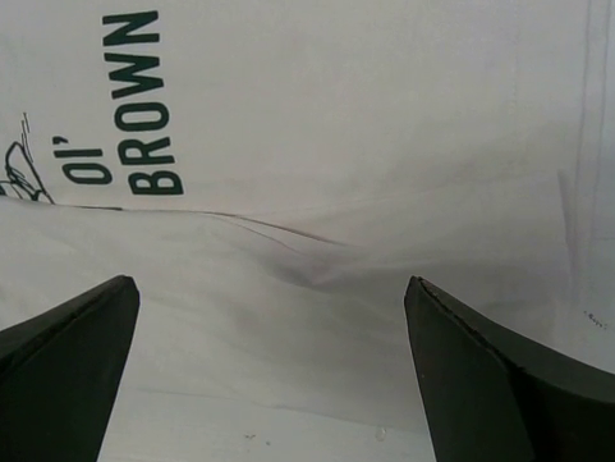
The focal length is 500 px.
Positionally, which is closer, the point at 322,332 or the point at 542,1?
the point at 542,1

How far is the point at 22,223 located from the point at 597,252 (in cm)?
29.5

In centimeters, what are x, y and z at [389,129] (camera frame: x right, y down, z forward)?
(3.5, -4.3, 21.7)

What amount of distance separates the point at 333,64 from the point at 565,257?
0.422 ft

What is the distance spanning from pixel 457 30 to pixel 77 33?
177 mm

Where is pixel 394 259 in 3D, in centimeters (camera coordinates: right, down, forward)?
(4.0, 1.3, 23.4)

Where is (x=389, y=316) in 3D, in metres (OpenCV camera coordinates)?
(0.040, 0.042, 0.244)

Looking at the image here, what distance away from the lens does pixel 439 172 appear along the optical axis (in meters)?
0.217

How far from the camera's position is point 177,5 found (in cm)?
22.3

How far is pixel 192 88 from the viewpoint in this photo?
0.764ft

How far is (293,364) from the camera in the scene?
0.266 metres

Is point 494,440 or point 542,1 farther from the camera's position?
point 542,1

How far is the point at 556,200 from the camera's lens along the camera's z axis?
20.8 centimetres

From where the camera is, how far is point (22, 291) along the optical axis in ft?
0.983

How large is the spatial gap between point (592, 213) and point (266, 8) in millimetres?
160

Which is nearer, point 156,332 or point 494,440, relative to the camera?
point 494,440

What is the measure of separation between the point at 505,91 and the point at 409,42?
0.141 ft

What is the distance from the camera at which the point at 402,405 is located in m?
0.257

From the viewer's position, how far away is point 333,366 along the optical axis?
0.261m

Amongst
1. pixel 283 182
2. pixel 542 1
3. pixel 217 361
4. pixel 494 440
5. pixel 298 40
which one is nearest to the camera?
pixel 494 440

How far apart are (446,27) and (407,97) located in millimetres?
31

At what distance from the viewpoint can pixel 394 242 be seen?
0.758ft

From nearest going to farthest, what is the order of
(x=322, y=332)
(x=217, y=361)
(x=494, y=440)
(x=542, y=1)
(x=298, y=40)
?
(x=494, y=440)
(x=542, y=1)
(x=298, y=40)
(x=322, y=332)
(x=217, y=361)
